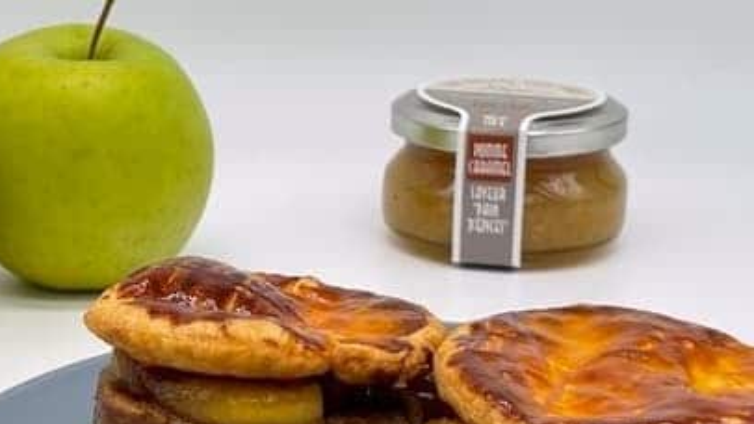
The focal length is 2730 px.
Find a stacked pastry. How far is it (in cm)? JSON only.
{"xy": [251, 415], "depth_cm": 57.2}
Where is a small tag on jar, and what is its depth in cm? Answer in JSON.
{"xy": [496, 159], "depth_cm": 80.7}
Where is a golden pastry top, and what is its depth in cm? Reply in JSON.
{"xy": [260, 324], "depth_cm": 57.0}
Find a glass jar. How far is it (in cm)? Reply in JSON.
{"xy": [548, 179], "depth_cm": 81.5}
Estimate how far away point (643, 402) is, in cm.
54.5
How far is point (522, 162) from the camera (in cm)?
80.6
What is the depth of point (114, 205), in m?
0.78
